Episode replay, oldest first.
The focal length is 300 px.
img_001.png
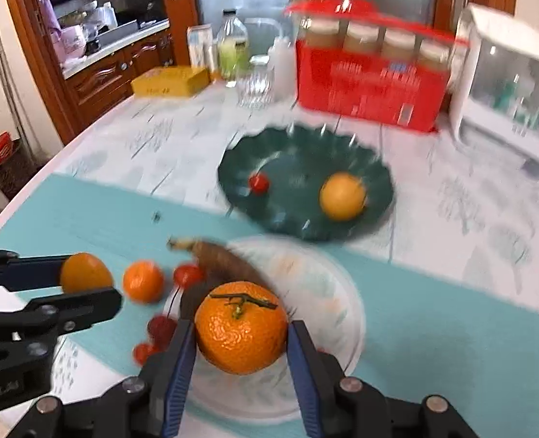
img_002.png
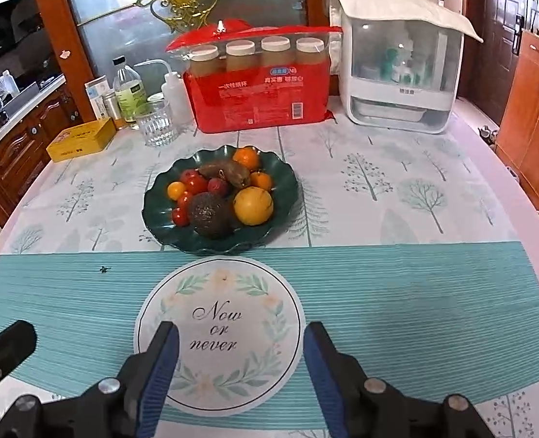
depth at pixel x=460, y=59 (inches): 17.8
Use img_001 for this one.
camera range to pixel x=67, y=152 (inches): 20.7
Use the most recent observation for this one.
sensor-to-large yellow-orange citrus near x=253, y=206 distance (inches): 15.3
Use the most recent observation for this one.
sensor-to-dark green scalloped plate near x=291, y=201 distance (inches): 16.6
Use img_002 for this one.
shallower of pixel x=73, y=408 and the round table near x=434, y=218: pixel x=73, y=408
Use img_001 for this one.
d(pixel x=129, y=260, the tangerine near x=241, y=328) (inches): 10.9
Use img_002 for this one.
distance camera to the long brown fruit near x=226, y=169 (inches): 17.3
